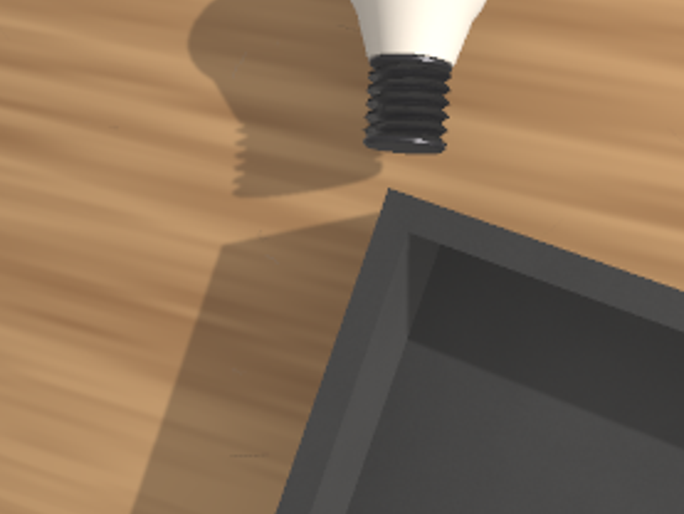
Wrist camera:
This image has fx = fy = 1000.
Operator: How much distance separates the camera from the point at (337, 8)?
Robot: 21.9 cm
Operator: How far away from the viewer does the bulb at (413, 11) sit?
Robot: 18.6 cm
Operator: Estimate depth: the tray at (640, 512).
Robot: 18.7 cm
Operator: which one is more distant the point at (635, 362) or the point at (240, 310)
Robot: the point at (240, 310)
